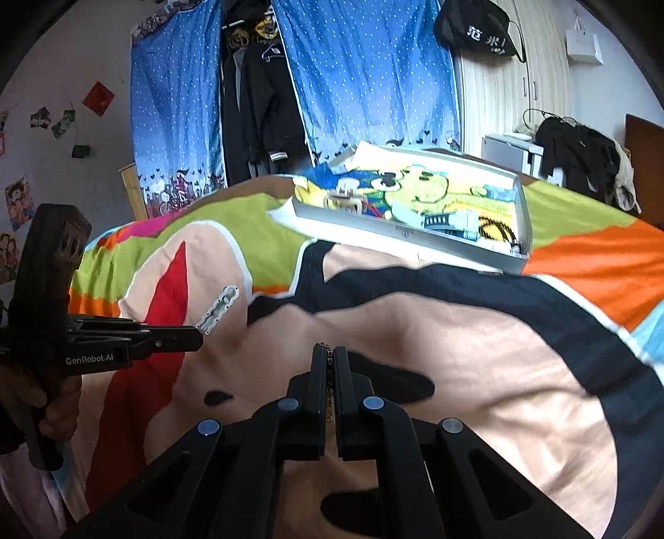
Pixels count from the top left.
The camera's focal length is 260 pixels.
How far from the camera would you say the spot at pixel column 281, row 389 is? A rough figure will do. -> about 25 centimetres
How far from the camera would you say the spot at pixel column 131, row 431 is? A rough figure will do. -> about 17 centimetres
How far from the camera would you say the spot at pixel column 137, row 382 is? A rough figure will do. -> about 23 centimetres
